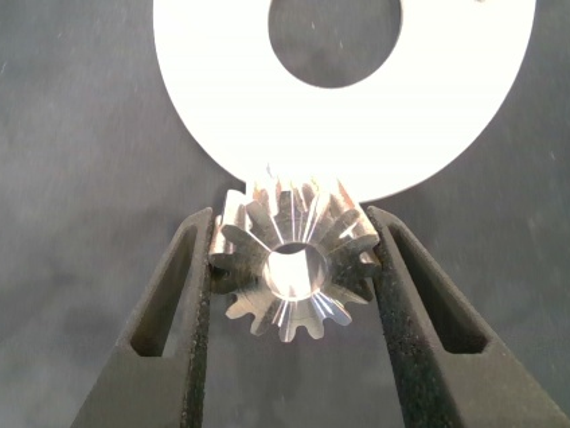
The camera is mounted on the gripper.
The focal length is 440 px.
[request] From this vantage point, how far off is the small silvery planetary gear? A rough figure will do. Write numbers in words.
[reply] eleven centimetres
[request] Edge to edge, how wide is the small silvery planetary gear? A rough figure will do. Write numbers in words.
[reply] four centimetres
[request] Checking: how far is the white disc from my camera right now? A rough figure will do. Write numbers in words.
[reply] seventeen centimetres
